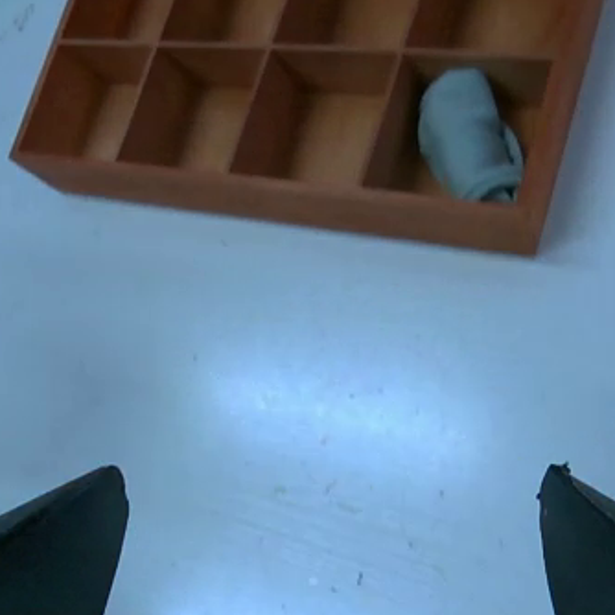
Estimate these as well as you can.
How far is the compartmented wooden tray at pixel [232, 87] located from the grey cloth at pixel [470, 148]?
The compartmented wooden tray at pixel [232, 87] and the grey cloth at pixel [470, 148] sit about 19.3 cm from each other.

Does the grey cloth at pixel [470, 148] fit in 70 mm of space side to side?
Yes

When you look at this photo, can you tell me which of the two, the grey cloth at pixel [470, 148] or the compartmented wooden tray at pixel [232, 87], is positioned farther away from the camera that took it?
In this photo, of the grey cloth at pixel [470, 148] and the compartmented wooden tray at pixel [232, 87], the more distant one is the compartmented wooden tray.

